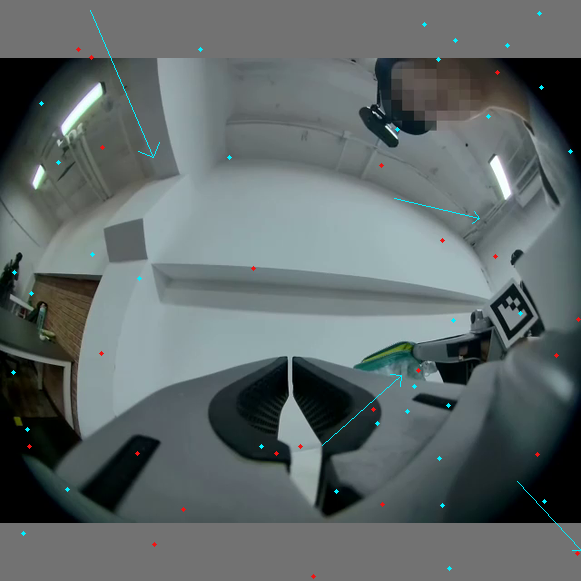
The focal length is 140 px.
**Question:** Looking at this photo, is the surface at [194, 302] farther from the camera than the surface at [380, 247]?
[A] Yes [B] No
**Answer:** B

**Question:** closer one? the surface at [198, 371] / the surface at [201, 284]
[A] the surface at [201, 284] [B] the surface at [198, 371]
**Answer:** B

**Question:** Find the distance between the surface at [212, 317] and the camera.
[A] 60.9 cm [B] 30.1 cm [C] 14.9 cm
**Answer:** A

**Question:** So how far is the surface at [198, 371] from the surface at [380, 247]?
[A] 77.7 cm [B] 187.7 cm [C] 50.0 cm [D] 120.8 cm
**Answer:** D

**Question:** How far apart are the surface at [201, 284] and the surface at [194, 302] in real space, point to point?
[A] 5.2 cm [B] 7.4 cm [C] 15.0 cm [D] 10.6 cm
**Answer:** D

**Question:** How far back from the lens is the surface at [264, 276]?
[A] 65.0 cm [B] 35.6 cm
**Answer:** A

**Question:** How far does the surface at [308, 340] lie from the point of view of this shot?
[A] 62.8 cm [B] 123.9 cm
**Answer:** A

